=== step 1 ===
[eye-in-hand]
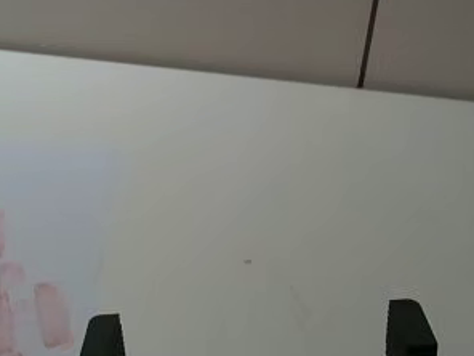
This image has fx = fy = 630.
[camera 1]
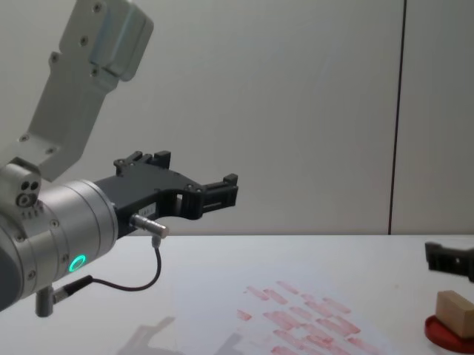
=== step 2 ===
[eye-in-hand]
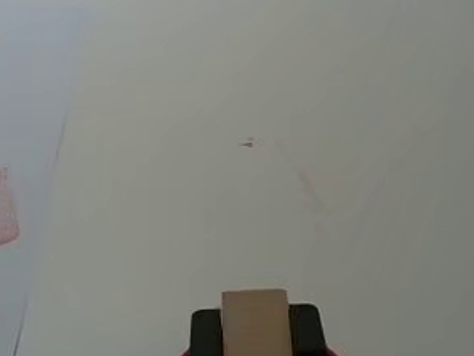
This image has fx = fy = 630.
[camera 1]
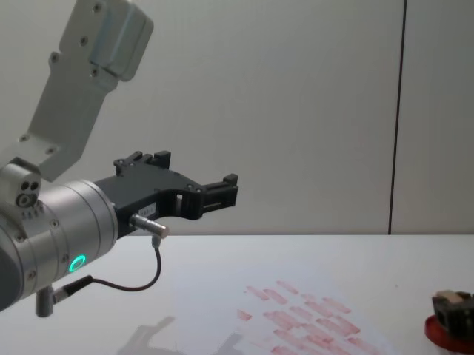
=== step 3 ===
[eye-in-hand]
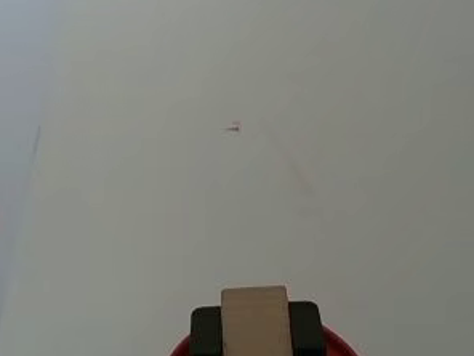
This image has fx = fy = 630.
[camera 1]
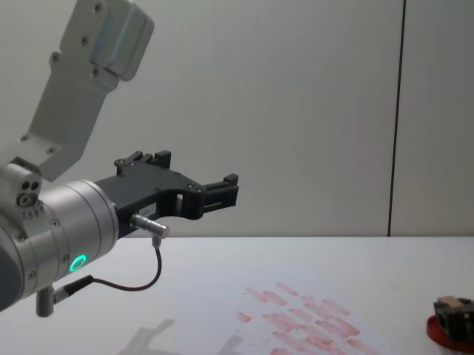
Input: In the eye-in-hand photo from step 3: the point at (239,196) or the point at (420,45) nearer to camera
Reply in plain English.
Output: The closer one is the point at (239,196).
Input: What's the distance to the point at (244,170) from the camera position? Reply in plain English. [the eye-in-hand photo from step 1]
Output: That's 0.418 m.
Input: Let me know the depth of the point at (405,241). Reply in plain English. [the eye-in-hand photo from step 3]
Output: Around 0.234 m.
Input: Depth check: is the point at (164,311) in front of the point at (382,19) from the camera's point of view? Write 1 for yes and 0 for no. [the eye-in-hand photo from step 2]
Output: 1
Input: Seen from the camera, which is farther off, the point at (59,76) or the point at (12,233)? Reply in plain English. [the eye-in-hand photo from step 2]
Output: The point at (59,76).
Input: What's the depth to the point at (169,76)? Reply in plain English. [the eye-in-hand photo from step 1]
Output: Close to 0.506 m.
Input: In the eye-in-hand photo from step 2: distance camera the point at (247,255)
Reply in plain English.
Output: The camera is 0.237 m from the point at (247,255).
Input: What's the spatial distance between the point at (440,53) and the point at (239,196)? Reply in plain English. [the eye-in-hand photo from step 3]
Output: roughly 0.142 m
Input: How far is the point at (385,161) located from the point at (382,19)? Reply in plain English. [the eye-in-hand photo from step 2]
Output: Best guess: 0.118 m.
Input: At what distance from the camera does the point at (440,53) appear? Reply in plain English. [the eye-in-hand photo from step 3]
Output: About 0.314 m.
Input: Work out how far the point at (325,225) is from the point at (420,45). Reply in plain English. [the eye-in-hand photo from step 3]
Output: It comes to 0.131 m.
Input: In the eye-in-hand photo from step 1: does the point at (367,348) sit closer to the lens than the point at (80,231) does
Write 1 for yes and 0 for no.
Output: 1
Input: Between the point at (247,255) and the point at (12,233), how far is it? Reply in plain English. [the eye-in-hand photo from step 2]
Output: Somewhere around 0.088 m.
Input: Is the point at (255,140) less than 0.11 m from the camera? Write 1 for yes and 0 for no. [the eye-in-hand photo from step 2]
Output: 0
